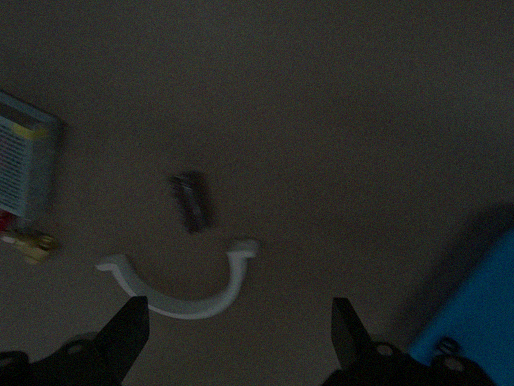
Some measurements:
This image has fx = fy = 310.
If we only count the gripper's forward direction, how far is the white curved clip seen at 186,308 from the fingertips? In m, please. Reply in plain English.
Along the gripper's pointing direction, the white curved clip seen at 186,308 lies ahead of the fingertips by 0.219 m.
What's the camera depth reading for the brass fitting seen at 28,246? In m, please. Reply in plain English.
The camera depth at the brass fitting seen at 28,246 is 0.382 m.
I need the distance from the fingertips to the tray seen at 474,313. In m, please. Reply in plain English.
Distance from the fingertips to the tray seen at 474,313: 0.315 m.
